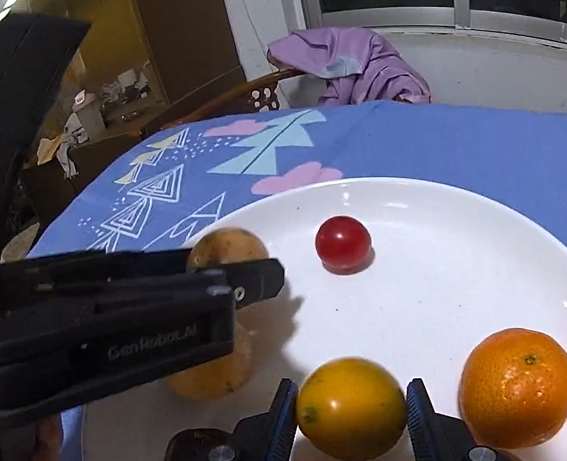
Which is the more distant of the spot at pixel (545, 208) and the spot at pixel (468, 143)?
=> spot at pixel (468, 143)
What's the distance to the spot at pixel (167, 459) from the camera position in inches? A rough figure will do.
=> 5
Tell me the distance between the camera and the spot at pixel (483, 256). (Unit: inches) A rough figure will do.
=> 7
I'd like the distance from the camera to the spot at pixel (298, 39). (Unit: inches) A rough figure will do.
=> 36
